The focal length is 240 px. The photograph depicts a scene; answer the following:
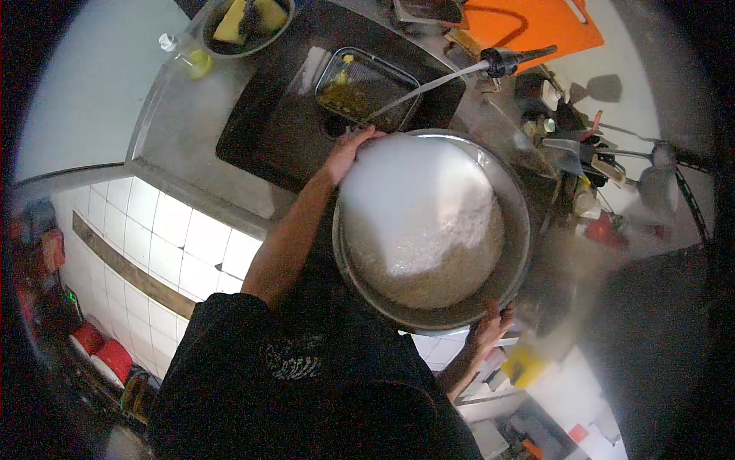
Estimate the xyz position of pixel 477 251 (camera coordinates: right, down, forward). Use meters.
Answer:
(0.220, 0.058, 0.467)

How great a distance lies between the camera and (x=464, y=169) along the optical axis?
45.2 cm

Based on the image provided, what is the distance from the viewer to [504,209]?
47.3 cm

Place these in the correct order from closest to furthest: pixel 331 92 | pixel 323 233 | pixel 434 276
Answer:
1. pixel 323 233
2. pixel 434 276
3. pixel 331 92

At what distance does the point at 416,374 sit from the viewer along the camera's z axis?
1.125 ft

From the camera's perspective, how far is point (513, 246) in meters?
0.46

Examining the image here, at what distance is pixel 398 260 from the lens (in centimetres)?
46.4

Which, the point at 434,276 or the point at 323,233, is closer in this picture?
the point at 323,233

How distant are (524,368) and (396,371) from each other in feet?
8.15

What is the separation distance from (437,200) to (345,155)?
19.8 centimetres

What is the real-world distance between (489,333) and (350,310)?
0.797 ft

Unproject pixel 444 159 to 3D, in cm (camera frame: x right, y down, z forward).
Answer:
(14.1, -12.8, 44.3)

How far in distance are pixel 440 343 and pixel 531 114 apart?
1.93 metres

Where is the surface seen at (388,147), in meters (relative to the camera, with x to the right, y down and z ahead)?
(0.027, -0.144, 0.428)

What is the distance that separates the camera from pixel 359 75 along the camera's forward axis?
2.104 ft

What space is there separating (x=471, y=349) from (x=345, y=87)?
2.518 ft

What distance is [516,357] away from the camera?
178.5 cm

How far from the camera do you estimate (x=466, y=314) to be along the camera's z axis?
1.560 feet

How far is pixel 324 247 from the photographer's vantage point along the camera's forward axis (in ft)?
1.34

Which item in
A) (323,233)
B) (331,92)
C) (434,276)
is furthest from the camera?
(331,92)

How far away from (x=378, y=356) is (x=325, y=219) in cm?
25.2

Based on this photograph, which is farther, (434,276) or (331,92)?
(331,92)
